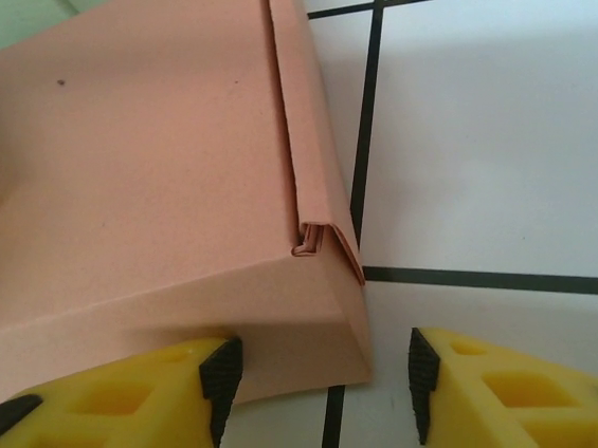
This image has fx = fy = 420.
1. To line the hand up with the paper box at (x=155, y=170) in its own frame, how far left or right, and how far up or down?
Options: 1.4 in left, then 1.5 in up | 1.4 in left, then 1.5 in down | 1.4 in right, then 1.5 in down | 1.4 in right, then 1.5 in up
1.4 in left, then 1.5 in up
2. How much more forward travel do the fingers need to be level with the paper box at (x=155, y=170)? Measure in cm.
1.7 cm.
